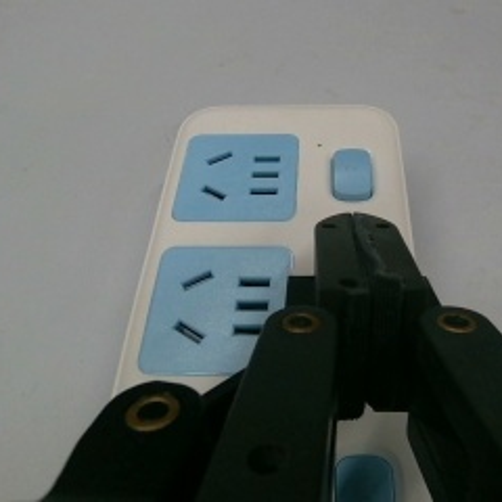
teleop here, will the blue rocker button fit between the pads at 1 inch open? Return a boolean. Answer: True
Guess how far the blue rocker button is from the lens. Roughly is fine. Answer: Around 5 inches.
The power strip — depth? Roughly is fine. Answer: Around 5 inches.
